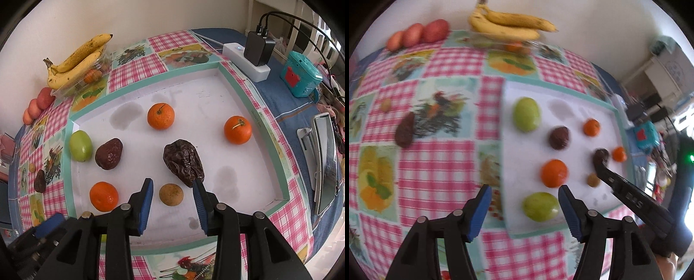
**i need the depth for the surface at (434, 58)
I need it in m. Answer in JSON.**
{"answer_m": 0.183}

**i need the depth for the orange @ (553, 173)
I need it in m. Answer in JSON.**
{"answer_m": 0.161}

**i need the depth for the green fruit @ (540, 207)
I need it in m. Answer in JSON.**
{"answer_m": 0.142}

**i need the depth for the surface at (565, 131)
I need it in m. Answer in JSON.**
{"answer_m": 0.191}

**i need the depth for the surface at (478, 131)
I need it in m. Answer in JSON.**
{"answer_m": 0.180}

